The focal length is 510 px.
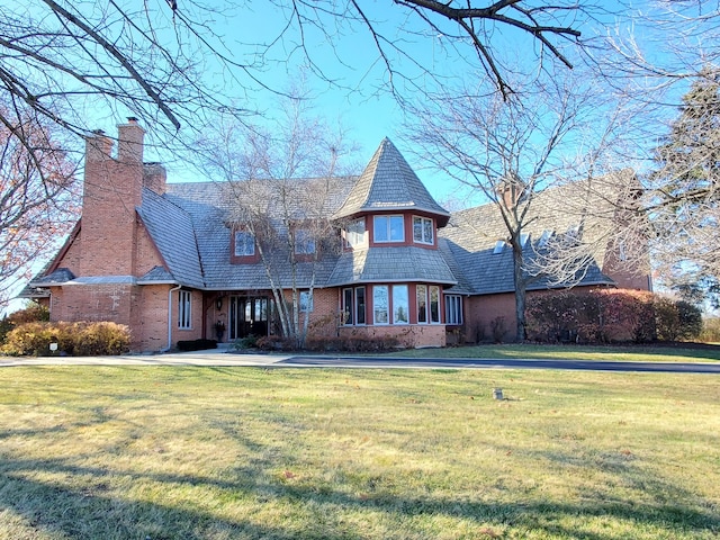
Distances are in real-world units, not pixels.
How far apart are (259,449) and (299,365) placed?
8503 millimetres

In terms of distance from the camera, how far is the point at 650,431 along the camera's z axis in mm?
6035

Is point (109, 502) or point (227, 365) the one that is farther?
point (227, 365)

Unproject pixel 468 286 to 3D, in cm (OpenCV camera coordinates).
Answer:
(578, 87, 2719)

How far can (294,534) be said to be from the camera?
323 cm

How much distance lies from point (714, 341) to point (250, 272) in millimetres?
23859

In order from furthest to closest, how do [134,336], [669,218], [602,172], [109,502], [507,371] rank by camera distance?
[134,336]
[507,371]
[602,172]
[669,218]
[109,502]

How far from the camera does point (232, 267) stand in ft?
78.1

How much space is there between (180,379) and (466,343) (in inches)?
705

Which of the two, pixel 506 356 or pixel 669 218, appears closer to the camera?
pixel 669 218

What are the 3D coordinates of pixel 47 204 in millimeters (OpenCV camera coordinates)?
(-7644, -1611, 12500)

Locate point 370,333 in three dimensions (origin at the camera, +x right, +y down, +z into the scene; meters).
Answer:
(0.44, 2.60, 20.91)

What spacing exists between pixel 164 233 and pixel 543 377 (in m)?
16.7

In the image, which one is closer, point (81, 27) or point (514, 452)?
point (81, 27)

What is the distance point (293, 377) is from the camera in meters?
10.8

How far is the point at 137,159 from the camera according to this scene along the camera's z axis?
6277mm

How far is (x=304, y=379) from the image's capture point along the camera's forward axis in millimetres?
10398

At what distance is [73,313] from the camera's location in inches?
786

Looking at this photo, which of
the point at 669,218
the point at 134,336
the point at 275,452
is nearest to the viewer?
the point at 275,452

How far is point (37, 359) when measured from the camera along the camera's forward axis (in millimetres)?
15867

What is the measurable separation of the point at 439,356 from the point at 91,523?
14032 millimetres

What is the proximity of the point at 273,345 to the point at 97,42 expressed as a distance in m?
16.8

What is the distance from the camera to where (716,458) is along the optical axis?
5.00m
